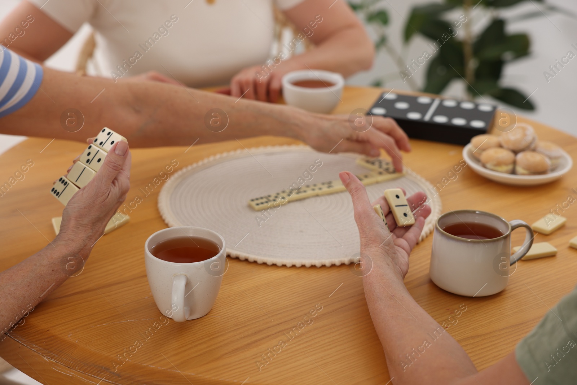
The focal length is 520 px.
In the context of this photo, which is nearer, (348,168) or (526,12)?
(348,168)

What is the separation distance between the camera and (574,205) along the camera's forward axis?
3.33 ft

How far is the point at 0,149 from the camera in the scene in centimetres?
255

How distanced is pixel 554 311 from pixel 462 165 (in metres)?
0.70

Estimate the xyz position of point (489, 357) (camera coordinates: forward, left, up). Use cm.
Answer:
(65, -25, -21)

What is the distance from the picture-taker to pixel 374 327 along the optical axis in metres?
0.71

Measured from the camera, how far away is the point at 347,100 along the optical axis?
5.06 ft

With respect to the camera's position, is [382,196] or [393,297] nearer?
[393,297]

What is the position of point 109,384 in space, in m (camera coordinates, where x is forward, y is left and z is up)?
(0.67, 0.23, -0.24)

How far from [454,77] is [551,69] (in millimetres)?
501

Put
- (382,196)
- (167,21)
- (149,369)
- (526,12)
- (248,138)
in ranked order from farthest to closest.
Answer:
(526,12) → (167,21) → (248,138) → (382,196) → (149,369)

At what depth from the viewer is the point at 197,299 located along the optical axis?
70cm

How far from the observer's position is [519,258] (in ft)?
2.59

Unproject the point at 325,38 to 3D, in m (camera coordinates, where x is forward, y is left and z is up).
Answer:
(1.82, -0.13, 0.54)

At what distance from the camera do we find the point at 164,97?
3.78 feet

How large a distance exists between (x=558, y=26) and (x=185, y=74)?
7.12 ft

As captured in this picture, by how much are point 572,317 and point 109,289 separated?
0.61 m

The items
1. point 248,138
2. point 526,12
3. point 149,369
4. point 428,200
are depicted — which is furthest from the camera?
point 526,12

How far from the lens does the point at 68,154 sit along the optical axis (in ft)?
4.01

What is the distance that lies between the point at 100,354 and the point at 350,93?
3.79ft

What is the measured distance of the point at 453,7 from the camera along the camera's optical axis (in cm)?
259

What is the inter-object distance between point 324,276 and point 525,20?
2675 mm
